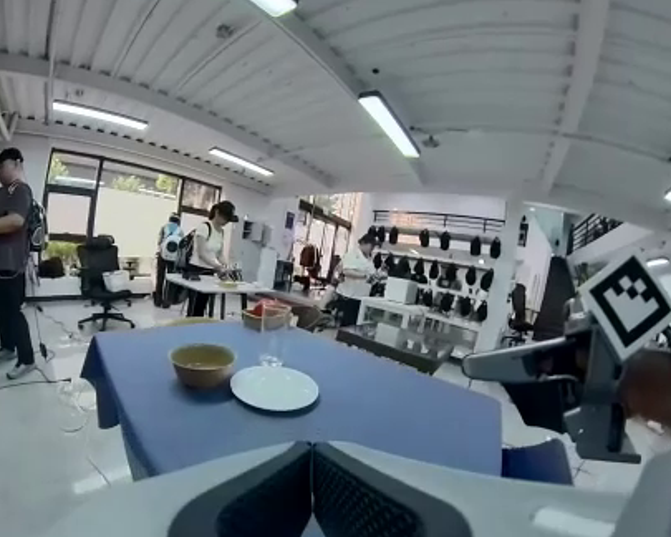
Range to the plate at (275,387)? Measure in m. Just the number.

0.39

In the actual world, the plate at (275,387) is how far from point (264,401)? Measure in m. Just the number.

0.06

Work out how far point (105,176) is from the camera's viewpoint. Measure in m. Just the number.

3.41

